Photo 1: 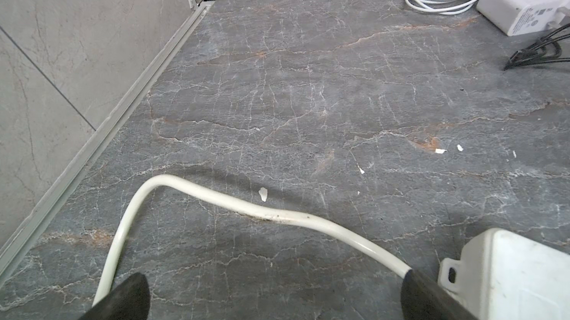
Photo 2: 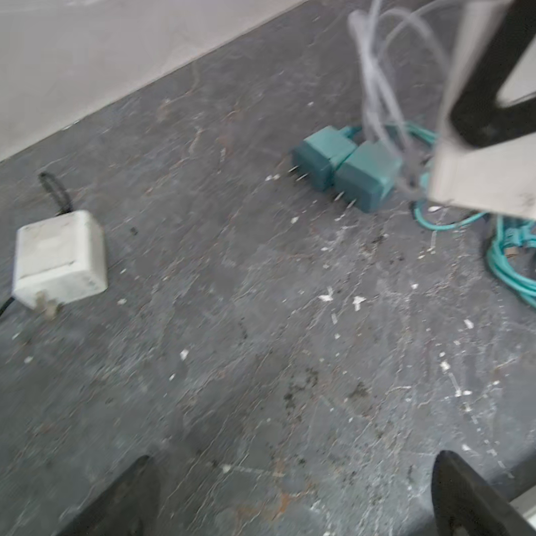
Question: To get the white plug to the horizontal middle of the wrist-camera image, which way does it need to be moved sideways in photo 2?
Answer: Right

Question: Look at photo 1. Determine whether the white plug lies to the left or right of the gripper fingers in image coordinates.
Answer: Right

